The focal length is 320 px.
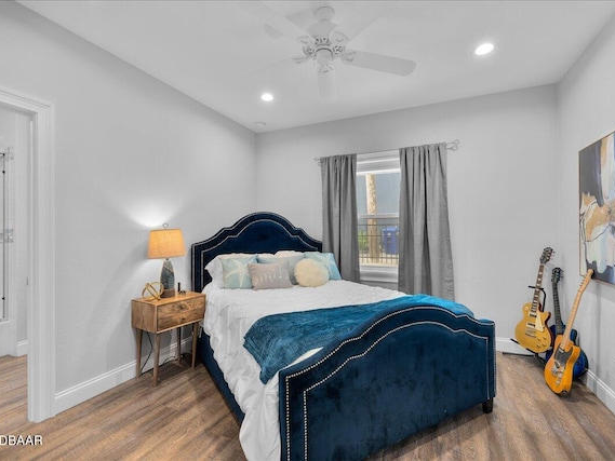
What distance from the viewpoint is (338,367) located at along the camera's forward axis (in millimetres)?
1618

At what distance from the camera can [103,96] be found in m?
2.57

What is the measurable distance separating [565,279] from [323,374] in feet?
9.21

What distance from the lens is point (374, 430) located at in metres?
1.74

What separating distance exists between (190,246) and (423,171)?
2695 millimetres

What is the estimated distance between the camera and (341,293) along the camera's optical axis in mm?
3004

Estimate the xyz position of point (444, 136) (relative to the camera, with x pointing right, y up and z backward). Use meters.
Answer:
(1.53, 1.05, -3.67)

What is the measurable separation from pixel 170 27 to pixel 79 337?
235 cm

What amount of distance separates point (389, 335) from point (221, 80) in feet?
8.79

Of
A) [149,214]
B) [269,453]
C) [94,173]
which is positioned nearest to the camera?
[269,453]

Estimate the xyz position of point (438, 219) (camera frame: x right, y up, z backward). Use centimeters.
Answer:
(142, 12, -358)

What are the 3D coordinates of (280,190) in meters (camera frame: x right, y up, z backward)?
(-0.38, 0.56, -4.54)

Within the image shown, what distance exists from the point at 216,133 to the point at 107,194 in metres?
1.62

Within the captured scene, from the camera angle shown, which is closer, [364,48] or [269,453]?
[269,453]

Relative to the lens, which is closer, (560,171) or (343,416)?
(343,416)

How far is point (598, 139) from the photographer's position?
2476 millimetres

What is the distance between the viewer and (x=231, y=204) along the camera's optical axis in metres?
4.13

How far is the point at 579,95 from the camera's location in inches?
109

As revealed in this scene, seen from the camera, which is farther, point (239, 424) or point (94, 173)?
point (94, 173)

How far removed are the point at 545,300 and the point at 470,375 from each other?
1702mm

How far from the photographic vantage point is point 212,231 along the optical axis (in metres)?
3.79

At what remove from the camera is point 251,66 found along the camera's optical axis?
281 cm

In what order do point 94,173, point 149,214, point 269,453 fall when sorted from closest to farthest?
point 269,453 < point 94,173 < point 149,214
